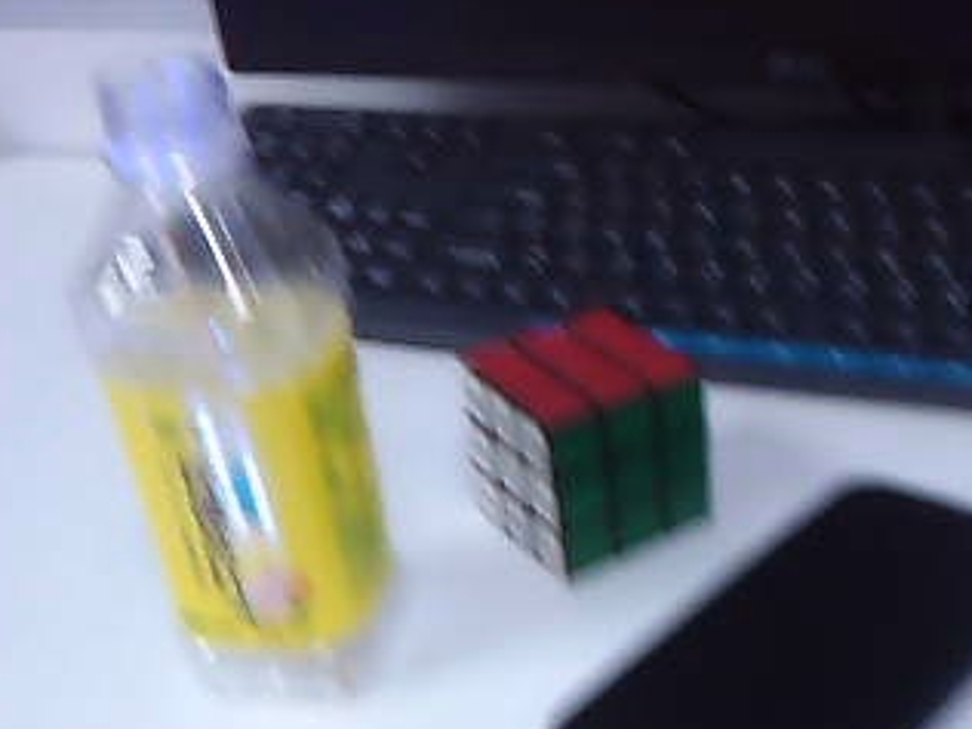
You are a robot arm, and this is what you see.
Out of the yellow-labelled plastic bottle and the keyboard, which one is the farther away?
The keyboard
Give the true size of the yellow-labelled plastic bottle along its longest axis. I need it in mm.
173 millimeters
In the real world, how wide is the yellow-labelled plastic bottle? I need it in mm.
61 millimeters
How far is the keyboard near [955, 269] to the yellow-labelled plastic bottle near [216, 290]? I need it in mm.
301 millimeters
